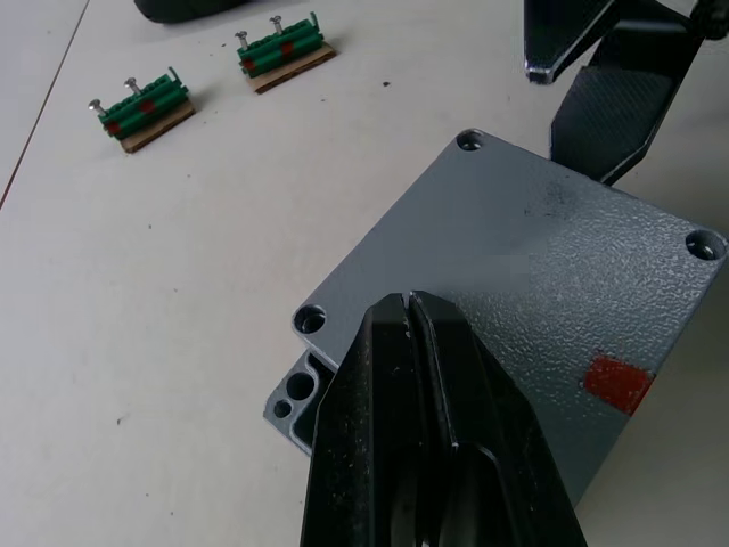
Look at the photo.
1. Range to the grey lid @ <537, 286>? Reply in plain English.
105 mm or so.
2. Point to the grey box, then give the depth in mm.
<291, 399>, 108 mm
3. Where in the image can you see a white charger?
I can't find the white charger in this picture.
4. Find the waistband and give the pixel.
I'd need a view that shows the waistband, and this one doesn't.
